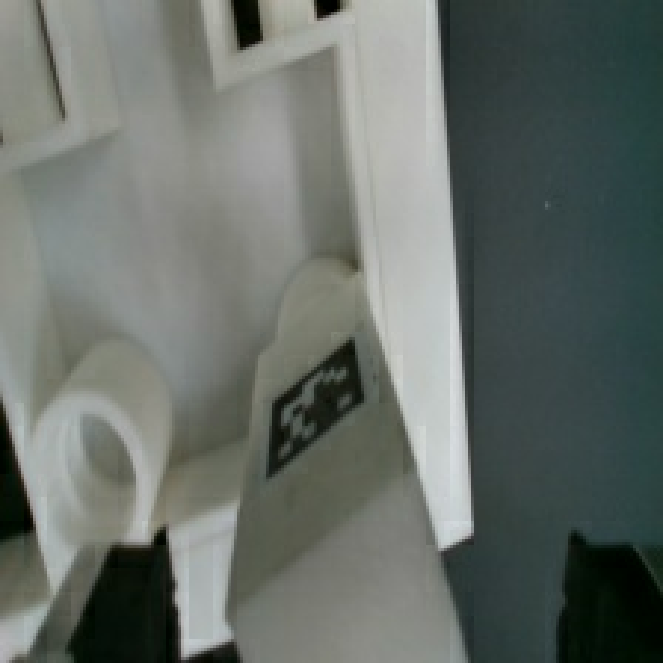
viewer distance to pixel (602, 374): 0.171m
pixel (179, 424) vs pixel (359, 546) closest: Pixel (359, 546)
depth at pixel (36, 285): 0.139m
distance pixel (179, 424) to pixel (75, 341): 0.035m
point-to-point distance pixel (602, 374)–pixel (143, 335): 0.160m
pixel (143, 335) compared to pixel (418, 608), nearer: Pixel (418, 608)
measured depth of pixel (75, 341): 0.148m
